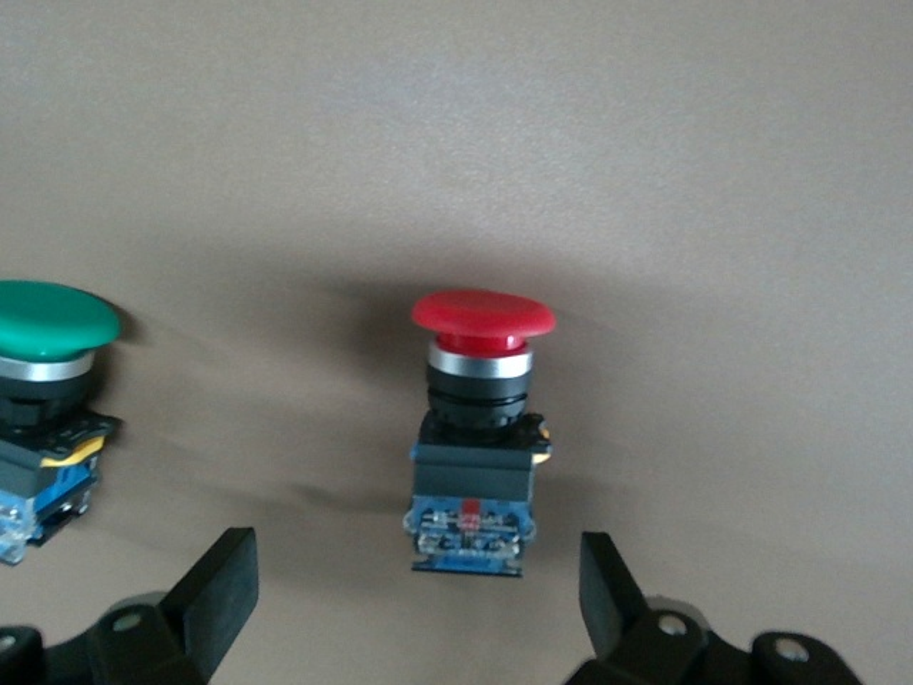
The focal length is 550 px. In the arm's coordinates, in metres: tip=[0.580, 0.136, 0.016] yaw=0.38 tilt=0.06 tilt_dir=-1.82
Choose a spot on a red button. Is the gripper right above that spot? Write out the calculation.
Red button: pixel (474, 321)
Spot straight below the gripper: (423, 545)
Gap right in the picture ≈ 0.017 m
Gap up in the picture ≈ 0.069 m
Picture right, in the arm's axes = (cos(yaw), sin(yaw)) = (cos(0.38), sin(0.38)) = (0.929, 0.371)
Picture up, in the arm's axes = (-sin(yaw), cos(yaw)) = (-0.371, 0.929)
Move = gap right × picture right + gap up × picture up = 0.017 × (0.929, 0.371) + 0.069 × (-0.371, 0.929) = (-0.010, 0.070) m
New position = tip + move = (0.580, 0.136) + (-0.010, 0.070) = (0.570, 0.206) m
Length of the move = √((-0.010)² + 0.070²) = 0.071 m
Lined up (within 0.02 m)? 0.071 ≥ 0.02, so no
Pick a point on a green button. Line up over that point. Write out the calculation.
Green button: pixel (52, 321)
Spot straight below the gripper: (423, 545)
Gap right in the picture ≈ -0.099 m
Gap up in the picture ≈ 0.070 m
Picture right, in the arm's axes = (cos(yaw), sin(yaw)) = (cos(0.38), sin(0.38)) = (0.929, 0.371)
Picture up, in the arm's axes = (-sin(yaw), cos(yaw)) = (-0.371, 0.929)
Move = gap right × picture right + gap up × picture up = -0.099 × (0.929, 0.371) + 0.070 × (-0.371, 0.929) = (-0.118, 0.028) m
New position = tip + move = (0.580, 0.136) + (-0.118, 0.028) = (0.462, 0.164) m
Length of the move = √((-0.118)² + 0.028²) = 0.121 m
Already lined up (within 0.02 m)? 0.121 ≥ 0.02, so no
